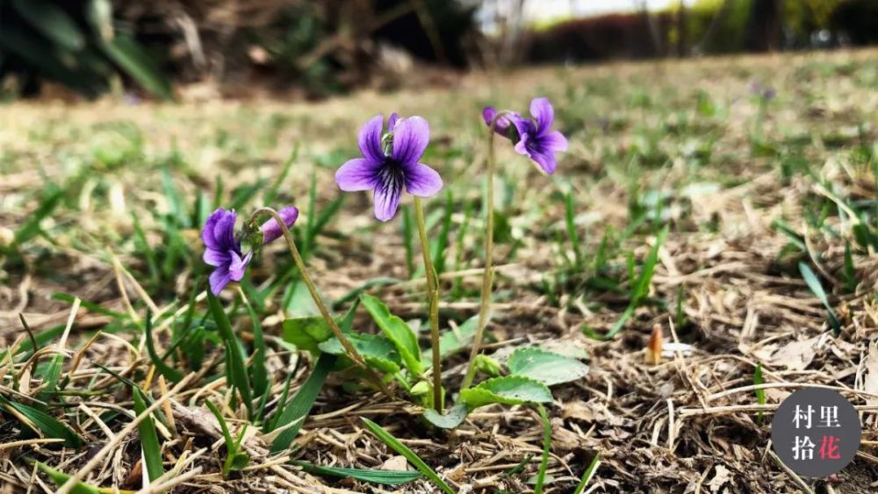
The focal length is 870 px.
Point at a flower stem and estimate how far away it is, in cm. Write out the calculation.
Location: (489, 261)
Endpoints: (465, 388), (497, 114)
Apparent size = sqrt((497 - 465)**2 + (388 - 114)**2) = 276 px
Physical size ~ 5.4 cm
Distance from the camera = focal length * physical size / apparent size = 870 * 5.4 / 276 = 17.0 cm
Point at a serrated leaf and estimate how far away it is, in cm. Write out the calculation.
Location: (506, 392)
Endpoints: (460, 395), (548, 389)
Apparent size = sqrt((548 - 460)**2 + (395 - 389)**2) = 88 px
Physical size ~ 1.7 cm
Distance from the camera = focal length * physical size / apparent size = 870 * 1.7 / 88 = 16.8 cm
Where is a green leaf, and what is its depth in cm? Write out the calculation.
Location: (306, 395)
Endpoints: (273, 453), (356, 304)
Apparent size = sqrt((356 - 273)**2 + (453 - 304)**2) = 171 px
Physical size ~ 3.3 cm
Distance from the camera = focal length * physical size / apparent size = 870 * 3.3 / 171 = 16.8 cm
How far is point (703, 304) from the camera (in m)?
0.203
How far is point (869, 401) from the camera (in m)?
0.164
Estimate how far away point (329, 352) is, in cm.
17.2
